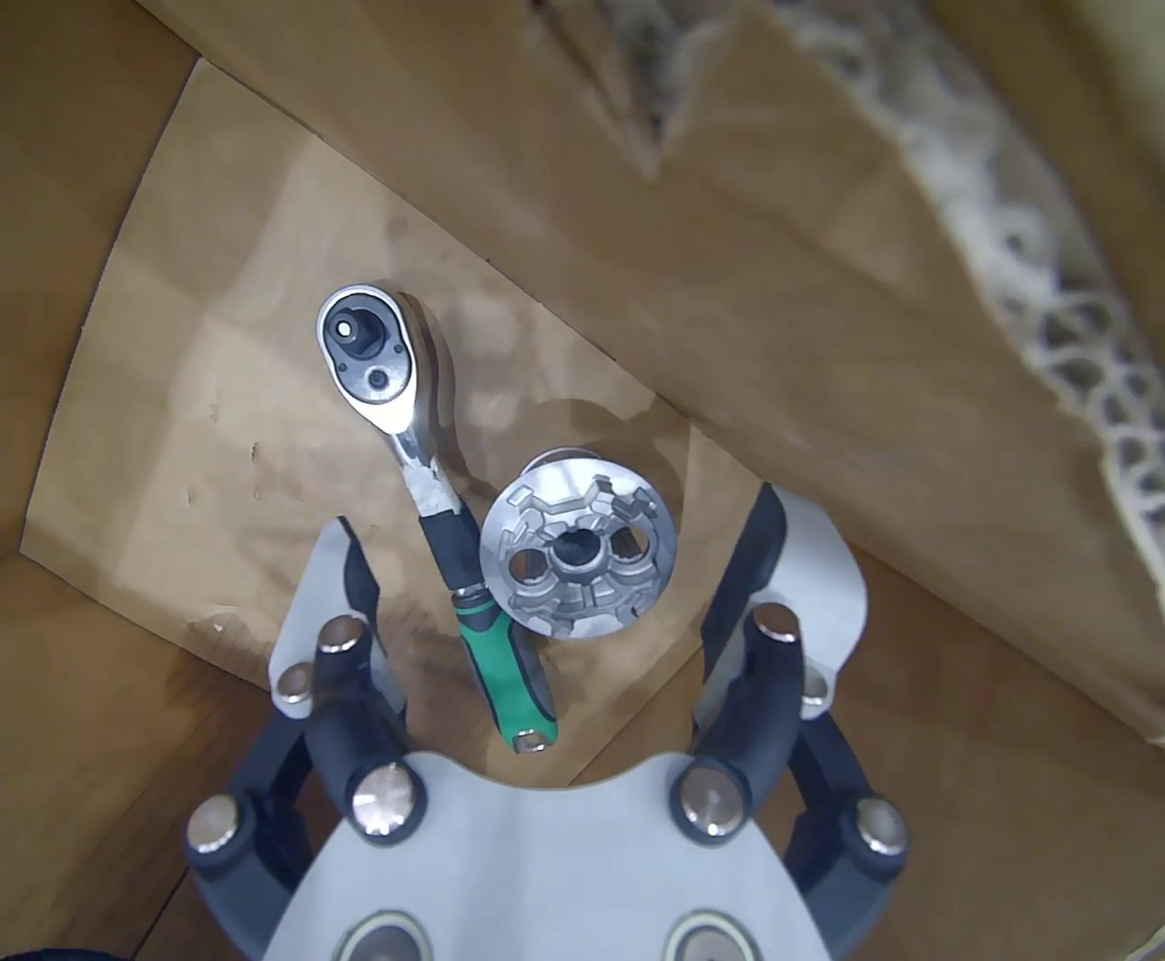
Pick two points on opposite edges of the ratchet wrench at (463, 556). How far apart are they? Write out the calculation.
True size ≈ 20.0 cm
Edge pixels: (350, 286), (544, 748)
Apparent size = √((544 - 350)² + (748 - 286)²) = 501 px
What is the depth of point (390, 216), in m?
0.146
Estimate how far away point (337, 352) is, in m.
0.137
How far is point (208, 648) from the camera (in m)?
0.198
